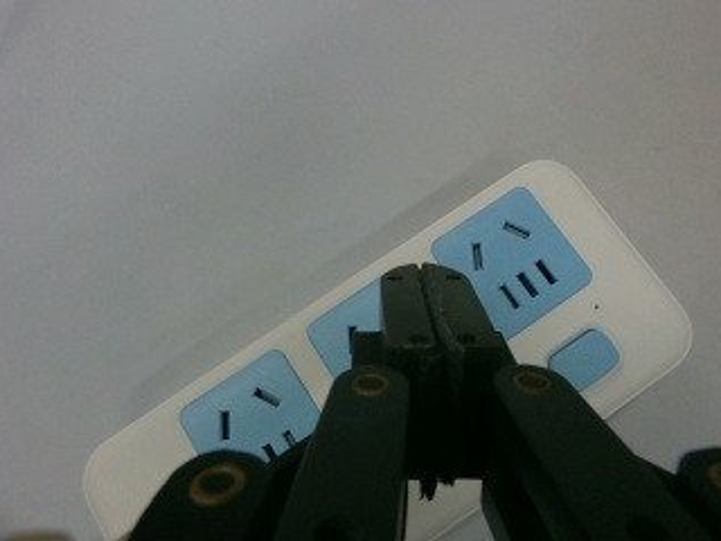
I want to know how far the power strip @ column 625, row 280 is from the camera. 133 millimetres
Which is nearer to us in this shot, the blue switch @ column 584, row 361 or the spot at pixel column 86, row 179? the blue switch @ column 584, row 361
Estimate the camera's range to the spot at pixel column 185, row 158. 184 millimetres
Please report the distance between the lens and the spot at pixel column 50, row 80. 196 millimetres
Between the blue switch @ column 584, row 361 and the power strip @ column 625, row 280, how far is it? 26 millimetres
